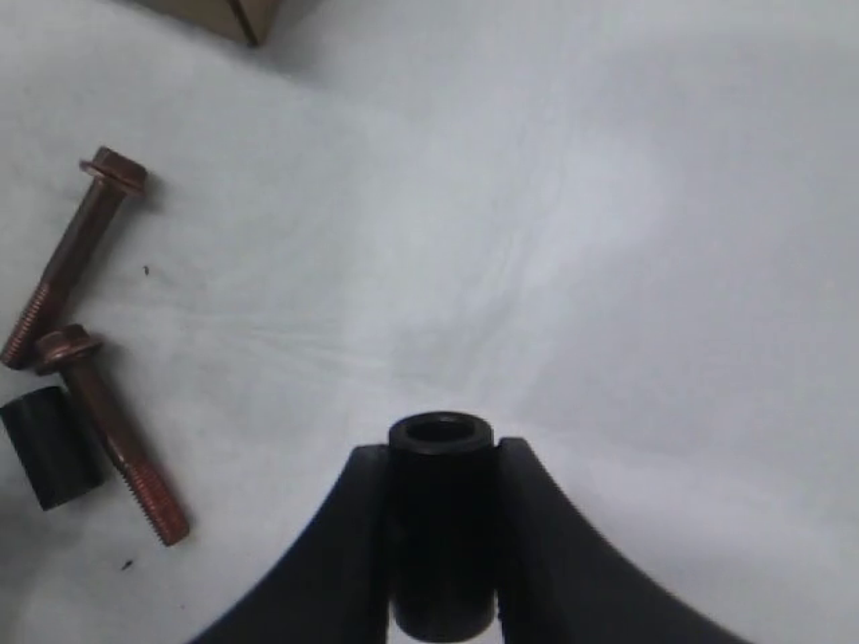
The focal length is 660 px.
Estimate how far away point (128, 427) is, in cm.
20.8
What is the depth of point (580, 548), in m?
0.082
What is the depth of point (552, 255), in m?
0.219
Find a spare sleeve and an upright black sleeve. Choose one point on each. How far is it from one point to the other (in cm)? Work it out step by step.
Spare sleeve: pixel (46, 442), depth ~ 19.8 cm
Upright black sleeve: pixel (442, 523), depth ~ 10.2 cm
Gap across the image ~ 11.7 cm
Depth gap = 19.8 - 10.2 = 9.6 cm
Distance = sqrt(gap across the image**2 + depth gap**2) = sqrt(11.7**2 + 9.6**2) = 15.1 cm
